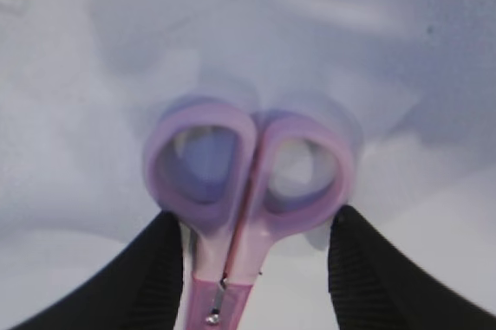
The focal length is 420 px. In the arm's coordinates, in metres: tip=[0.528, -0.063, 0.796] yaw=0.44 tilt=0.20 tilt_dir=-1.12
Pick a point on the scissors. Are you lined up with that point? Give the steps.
Scissors: at (235, 217)
Where the gripper would land: (253, 218)
Error right in the picture: about -0.006 m
Error up in the picture: about 0.002 m
Picture right, in the arm's axes = (cos(yaw), sin(yaw)) = (cos(0.44), sin(0.44)) = (0.905, 0.426)
Picture up, in the arm's axes = (-sin(yaw), cos(yaw)) = (-0.426, 0.905)
Move = error right * picture right + error up * picture up = -0.006 * (0.905, 0.426) + 0.002 * (-0.426, 0.905) = (-0.006, -0.001) m
Goal = tip + move = (0.528, -0.063) + (-0.006, -0.001) = (0.522, -0.064) m
Distance to move = sqrt((-0.006)^2 + (-0.001)^2) = 0.006 m
Lined up (within 0.02 m)? 0.006 < 0.02, so yes
